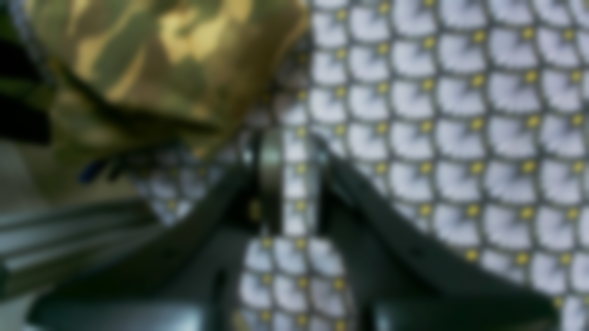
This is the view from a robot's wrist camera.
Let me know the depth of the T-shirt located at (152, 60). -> 15.1 cm from the camera.
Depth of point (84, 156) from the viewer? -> Approximately 19.0 cm.
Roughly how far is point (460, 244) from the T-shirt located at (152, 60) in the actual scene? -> ~22.2 cm
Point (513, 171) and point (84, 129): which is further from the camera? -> That would be point (84, 129).
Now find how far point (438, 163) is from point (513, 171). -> Close to 4.1 cm.
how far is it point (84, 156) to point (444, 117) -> About 25.7 cm.
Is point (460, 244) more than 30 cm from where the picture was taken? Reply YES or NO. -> NO
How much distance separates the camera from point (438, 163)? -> Roughly 15.9 cm from the viewpoint.
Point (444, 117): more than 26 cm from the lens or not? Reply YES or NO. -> NO
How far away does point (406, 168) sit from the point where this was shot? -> Somewhere near 16.4 cm.
